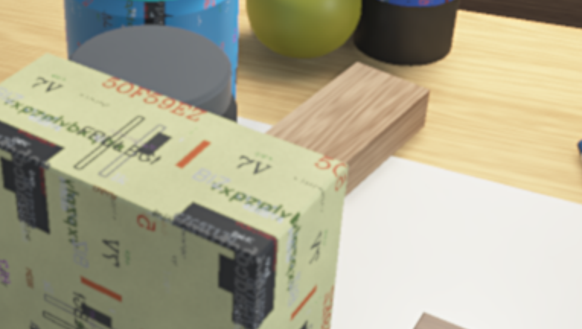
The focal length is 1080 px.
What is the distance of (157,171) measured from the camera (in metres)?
0.26

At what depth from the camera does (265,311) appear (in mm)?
247

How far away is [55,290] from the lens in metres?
0.28

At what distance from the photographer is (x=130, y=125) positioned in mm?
269

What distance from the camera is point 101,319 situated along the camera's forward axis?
273 mm

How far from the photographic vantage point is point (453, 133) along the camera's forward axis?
1.937 feet

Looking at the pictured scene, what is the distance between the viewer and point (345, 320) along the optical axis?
0.47 metres

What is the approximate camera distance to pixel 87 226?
0.26 metres
